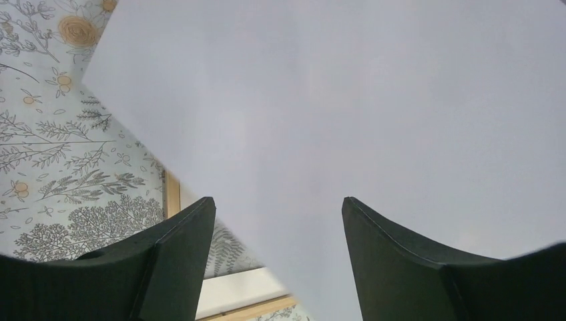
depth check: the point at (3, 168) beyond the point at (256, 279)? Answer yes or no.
No.
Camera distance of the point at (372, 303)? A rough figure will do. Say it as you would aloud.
One hundred two millimetres.
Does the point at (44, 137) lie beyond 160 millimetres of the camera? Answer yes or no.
Yes.
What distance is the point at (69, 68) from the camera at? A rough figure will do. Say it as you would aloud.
Three hundred forty-four millimetres.
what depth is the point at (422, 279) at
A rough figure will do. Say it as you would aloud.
Sixty-five millimetres.
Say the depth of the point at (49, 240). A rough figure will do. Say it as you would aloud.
Three hundred nineteen millimetres.
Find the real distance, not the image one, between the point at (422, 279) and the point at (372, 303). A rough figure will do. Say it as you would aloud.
Forty-four millimetres.
